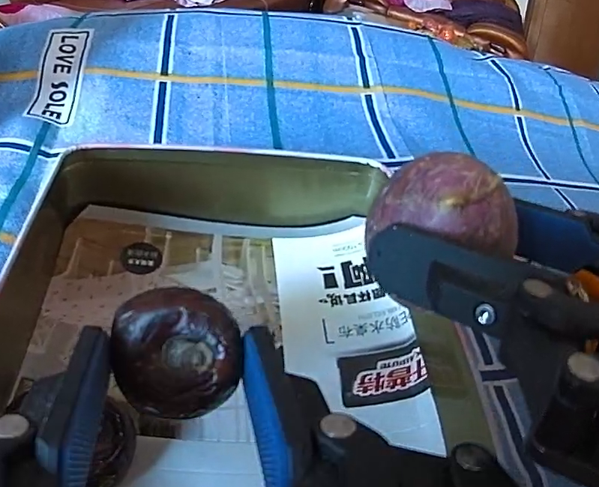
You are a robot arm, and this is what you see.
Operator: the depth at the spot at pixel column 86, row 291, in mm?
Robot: 180 millimetres
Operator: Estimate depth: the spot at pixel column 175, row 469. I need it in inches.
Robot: 5.2 inches
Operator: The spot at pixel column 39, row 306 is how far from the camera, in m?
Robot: 0.163 metres
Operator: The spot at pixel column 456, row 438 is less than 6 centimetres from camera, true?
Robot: no
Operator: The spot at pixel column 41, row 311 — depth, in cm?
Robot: 16.6 centimetres
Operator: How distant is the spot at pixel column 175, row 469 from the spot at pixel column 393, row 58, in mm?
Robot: 347 millimetres
